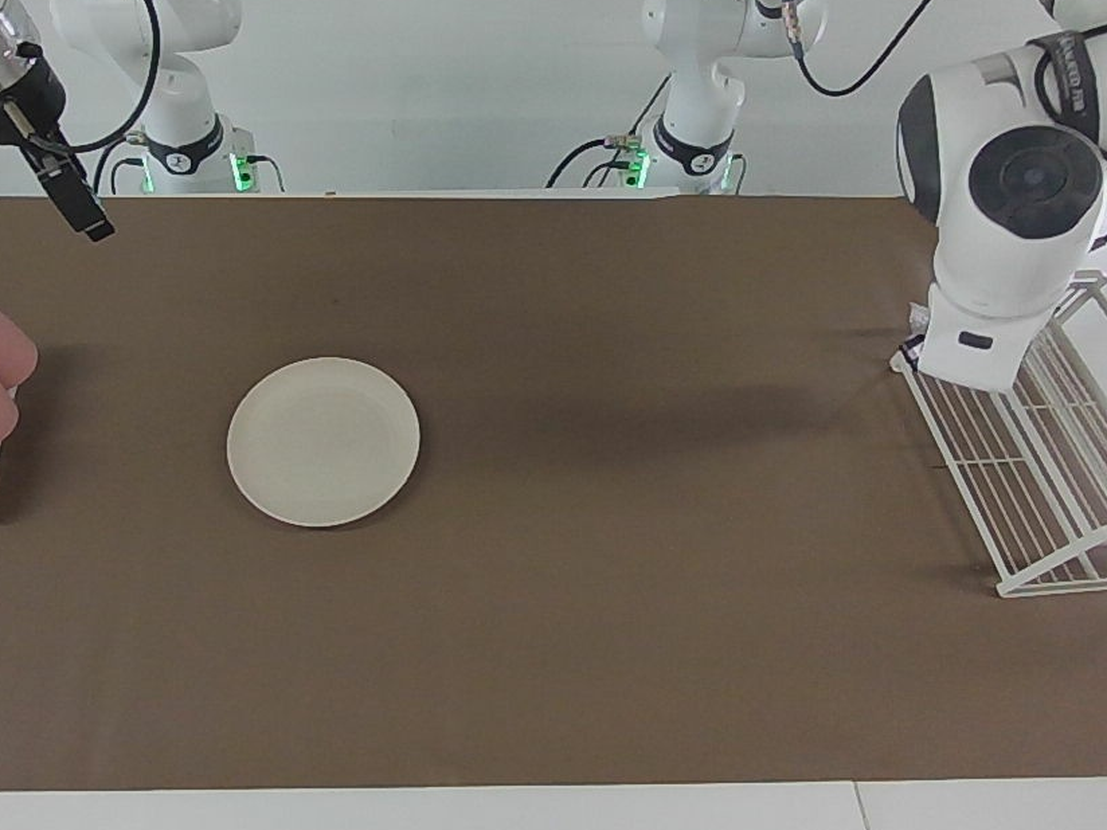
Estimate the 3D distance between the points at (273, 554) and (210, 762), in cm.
21.4
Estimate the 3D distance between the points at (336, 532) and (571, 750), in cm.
33.1
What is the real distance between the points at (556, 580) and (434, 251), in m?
0.503
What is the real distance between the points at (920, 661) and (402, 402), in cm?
62.6
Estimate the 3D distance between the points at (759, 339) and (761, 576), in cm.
33.6
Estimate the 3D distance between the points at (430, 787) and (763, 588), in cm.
41.2
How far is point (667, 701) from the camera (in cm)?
83.3
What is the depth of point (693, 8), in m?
1.115
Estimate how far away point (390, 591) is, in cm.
89.6
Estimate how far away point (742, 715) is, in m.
0.826
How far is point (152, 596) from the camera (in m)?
0.885
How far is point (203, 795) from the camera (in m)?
0.774
